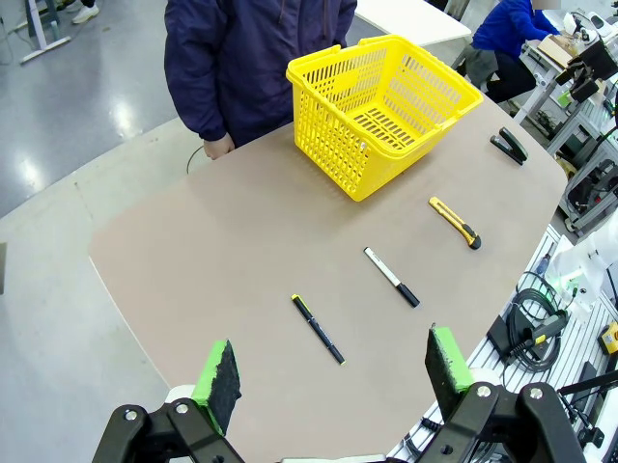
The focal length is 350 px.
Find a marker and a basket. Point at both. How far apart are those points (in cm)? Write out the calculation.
Marker: at (402, 288), depth: about 58.8 cm
Basket: at (377, 101), depth: about 81.5 cm
Offset across the image: about 42.4 cm
Depth offset = 81.5 - 58.8 = 22.7 cm
Total distance = sqrt(offset across the image^2 + depth offset^2) = sqrt(42.4^2 + 22.7^2) = 48.1 cm
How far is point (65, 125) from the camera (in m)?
1.73
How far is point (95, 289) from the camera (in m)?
1.34
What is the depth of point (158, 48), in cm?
222.2
